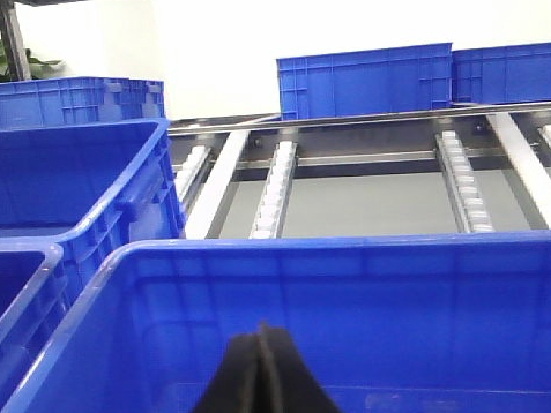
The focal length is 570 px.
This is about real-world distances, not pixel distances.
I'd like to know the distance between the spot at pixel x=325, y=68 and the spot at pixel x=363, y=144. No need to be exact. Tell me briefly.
Straight line: 400 millimetres.
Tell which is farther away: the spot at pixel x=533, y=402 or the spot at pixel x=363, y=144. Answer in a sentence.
I think the spot at pixel x=363, y=144.
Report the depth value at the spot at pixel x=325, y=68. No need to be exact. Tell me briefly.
About 1452 millimetres from the camera.
